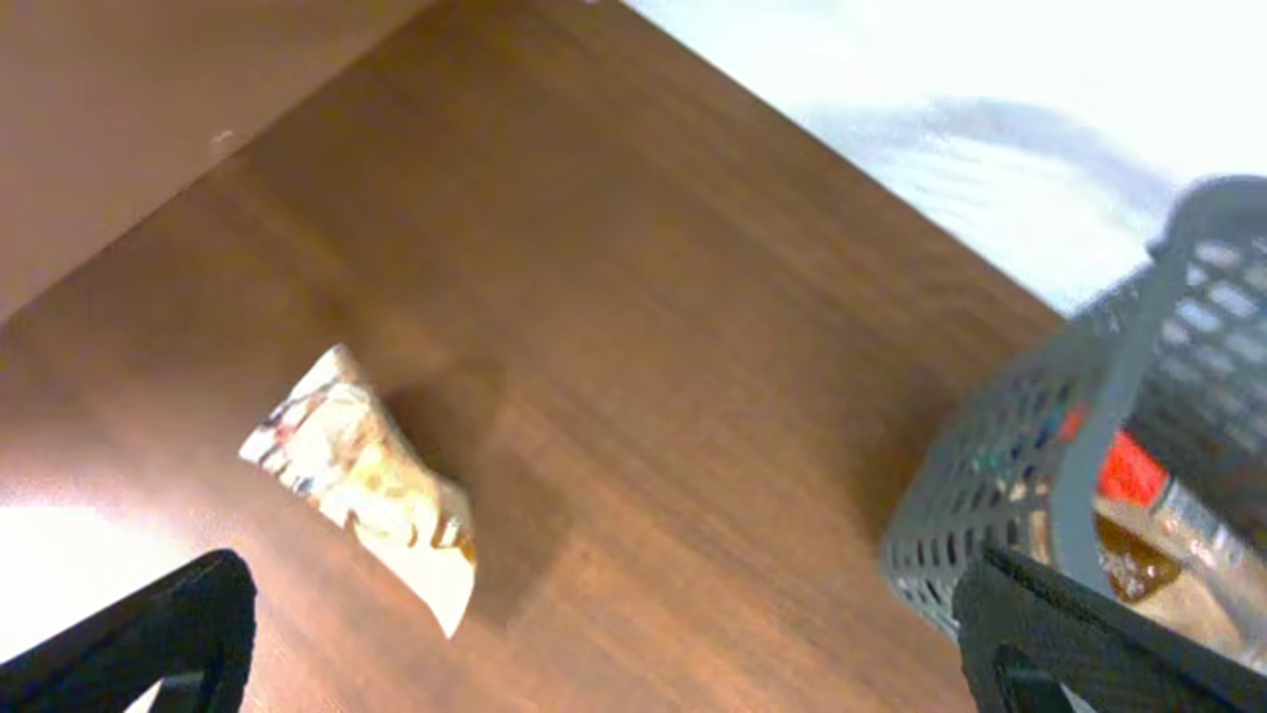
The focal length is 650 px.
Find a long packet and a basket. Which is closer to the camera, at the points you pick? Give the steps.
Long packet: at (327, 444), depth ≈ 45.8 cm
Basket: at (982, 504), depth ≈ 38.3 cm
Compare the depths: 38.3 < 45.8
Closer: basket
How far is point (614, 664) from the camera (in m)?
0.489
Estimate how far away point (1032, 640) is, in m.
0.080
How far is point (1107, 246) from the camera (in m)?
0.567
